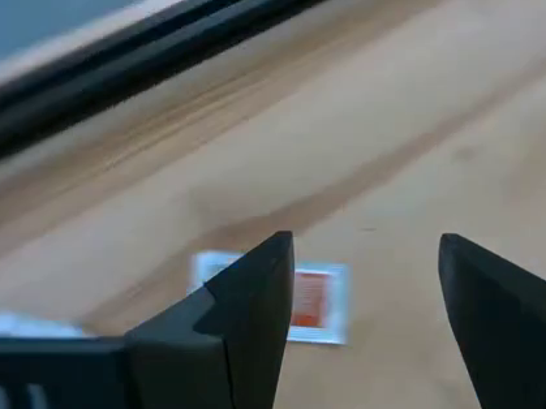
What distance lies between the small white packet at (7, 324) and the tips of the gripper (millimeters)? 146
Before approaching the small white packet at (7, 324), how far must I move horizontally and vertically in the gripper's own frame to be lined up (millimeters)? 134 left / 49 down
